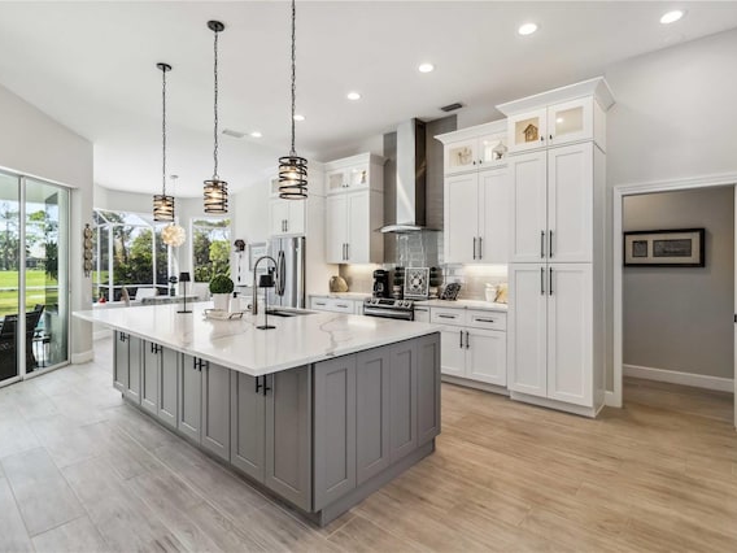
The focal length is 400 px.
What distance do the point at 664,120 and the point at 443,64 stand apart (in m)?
2.07

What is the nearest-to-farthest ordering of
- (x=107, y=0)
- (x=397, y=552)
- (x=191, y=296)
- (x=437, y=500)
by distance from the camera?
(x=397, y=552), (x=437, y=500), (x=107, y=0), (x=191, y=296)

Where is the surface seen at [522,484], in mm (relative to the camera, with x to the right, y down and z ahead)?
(959, 1297, 2444)

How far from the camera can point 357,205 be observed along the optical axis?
226 inches

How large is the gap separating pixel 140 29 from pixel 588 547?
14.9 feet

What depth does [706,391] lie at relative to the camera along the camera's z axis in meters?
4.19

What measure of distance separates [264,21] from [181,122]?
273 cm

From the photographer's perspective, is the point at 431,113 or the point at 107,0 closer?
the point at 107,0

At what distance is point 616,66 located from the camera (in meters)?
3.75

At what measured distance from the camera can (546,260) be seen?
3.70 m

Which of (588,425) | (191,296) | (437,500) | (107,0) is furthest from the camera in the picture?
(191,296)

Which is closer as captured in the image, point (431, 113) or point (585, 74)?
point (585, 74)

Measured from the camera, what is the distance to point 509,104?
12.6ft

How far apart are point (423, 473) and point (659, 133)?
11.7 feet

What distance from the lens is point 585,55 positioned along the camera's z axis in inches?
142

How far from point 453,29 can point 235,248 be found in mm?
7375

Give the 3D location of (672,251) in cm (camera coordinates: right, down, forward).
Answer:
(354, -29, 452)

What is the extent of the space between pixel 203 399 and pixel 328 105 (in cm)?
359

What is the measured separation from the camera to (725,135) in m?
3.25

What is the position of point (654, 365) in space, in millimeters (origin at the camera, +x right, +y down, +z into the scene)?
(3433, 1066, 4664)

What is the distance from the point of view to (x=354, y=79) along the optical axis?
4.10m

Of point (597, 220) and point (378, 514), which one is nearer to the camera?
point (378, 514)

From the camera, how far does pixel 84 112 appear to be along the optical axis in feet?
16.1
